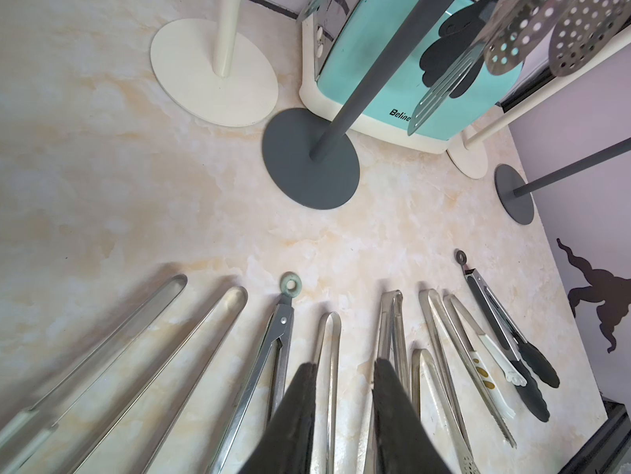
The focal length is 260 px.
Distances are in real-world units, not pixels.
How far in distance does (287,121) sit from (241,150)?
76 millimetres

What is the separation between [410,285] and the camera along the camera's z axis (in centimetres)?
36.7

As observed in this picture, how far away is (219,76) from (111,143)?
0.137m

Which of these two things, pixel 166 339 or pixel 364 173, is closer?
pixel 166 339

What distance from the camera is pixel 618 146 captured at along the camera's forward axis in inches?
15.77

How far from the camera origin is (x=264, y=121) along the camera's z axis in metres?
0.336

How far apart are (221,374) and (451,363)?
0.304 meters

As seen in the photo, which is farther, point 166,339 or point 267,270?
point 267,270

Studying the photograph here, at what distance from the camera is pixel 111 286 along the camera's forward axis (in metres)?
0.235

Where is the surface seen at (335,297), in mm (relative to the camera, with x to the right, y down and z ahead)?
(25, 66, 315)

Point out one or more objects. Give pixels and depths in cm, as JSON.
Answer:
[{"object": "table", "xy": [84, 164], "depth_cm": 24.9}]

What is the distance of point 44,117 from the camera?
24.6cm

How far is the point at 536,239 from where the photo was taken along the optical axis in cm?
55.2

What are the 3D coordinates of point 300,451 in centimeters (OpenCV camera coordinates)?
(-0.3, 4.7, 6.5)

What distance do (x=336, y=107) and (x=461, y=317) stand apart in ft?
1.127

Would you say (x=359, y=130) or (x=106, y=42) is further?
(x=359, y=130)

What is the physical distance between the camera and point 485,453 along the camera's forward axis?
1.138 feet

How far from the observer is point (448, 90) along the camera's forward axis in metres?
0.151
